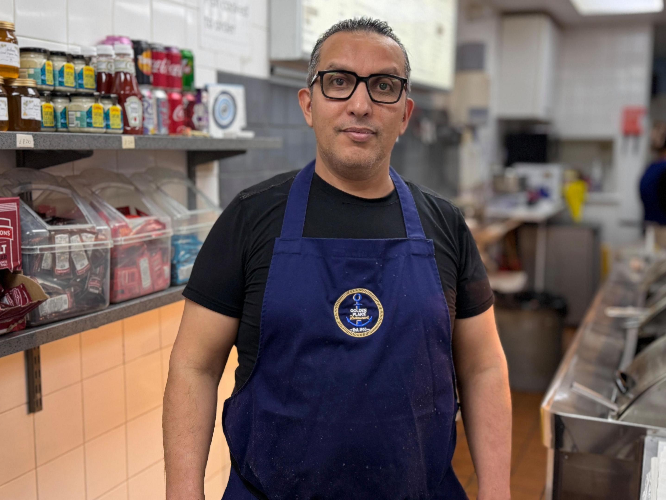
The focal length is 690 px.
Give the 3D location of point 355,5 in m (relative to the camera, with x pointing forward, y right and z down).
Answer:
(3.48, 0.12, -1.23)

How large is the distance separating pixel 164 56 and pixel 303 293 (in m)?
1.11

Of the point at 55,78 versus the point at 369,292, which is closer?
the point at 369,292

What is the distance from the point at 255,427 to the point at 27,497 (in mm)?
916

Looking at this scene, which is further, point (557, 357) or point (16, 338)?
point (557, 357)

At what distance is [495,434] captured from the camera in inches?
63.7

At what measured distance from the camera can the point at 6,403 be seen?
1.88 metres

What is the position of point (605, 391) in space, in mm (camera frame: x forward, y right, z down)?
(2123, 854, 445)

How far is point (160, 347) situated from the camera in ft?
8.17

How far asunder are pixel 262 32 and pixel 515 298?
2.86 m

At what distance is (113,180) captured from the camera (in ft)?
6.95

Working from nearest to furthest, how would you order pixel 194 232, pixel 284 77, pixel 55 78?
pixel 55 78
pixel 194 232
pixel 284 77

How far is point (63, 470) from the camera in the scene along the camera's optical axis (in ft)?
6.82

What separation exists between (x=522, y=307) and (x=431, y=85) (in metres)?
1.65

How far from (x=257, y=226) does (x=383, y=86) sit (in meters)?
0.41

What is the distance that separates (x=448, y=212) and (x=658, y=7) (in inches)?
247

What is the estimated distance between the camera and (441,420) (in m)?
1.50

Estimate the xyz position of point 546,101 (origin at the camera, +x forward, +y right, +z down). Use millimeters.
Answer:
(7284, 2294, -1588)

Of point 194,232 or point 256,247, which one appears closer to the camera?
point 256,247

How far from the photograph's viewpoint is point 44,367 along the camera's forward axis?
1.98 metres

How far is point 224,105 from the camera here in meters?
2.46

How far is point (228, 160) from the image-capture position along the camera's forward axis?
2.80 meters

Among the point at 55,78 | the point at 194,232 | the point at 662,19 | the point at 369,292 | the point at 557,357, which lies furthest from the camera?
the point at 662,19
